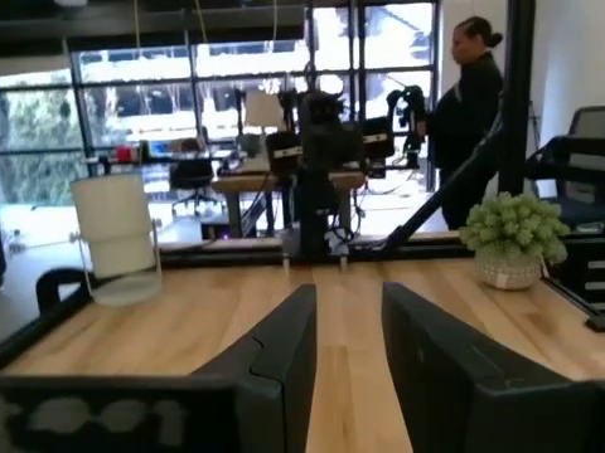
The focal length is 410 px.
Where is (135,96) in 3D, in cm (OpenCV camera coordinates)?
(-171.8, -134.4, 425.6)

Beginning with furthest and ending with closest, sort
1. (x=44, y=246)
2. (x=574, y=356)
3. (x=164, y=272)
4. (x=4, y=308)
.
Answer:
(x=44, y=246), (x=4, y=308), (x=164, y=272), (x=574, y=356)

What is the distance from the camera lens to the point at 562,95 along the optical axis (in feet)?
10.752

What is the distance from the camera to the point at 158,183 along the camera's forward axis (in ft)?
13.694

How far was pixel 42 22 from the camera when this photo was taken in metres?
4.141

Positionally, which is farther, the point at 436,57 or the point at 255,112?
the point at 436,57

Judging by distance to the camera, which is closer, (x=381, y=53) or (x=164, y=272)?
(x=164, y=272)

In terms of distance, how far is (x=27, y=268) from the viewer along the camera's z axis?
3484 mm

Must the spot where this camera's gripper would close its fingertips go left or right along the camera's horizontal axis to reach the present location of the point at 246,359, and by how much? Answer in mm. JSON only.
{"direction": "left", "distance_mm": 23}

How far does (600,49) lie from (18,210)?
569.3 cm

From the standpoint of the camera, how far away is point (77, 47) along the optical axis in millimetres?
4181

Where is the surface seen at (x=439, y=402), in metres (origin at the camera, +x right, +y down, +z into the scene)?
(0.024, 0.031, 0.070)

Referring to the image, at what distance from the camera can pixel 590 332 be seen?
47.6 cm

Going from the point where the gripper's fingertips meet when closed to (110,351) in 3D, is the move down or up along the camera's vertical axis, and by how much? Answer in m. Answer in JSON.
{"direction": "down", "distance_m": 0.134}

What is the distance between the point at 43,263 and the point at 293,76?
290.6 centimetres

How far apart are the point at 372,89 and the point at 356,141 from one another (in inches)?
150.16

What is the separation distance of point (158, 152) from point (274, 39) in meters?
1.675

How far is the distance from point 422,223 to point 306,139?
0.307 meters

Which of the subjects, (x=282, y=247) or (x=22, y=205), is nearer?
(x=282, y=247)

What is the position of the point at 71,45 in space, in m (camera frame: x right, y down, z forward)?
(-2.339, -1.831, 4.188)

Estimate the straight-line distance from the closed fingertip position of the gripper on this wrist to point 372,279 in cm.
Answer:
58.7

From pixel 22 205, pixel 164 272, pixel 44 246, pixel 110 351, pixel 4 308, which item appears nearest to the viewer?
pixel 110 351

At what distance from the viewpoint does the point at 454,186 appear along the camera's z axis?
29.34 inches

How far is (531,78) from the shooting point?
2.279 feet

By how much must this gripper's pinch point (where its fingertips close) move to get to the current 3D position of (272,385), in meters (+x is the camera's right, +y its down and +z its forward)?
(-0.018, 0.002, -0.052)

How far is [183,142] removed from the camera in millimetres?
4350

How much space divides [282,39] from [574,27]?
2.543 metres
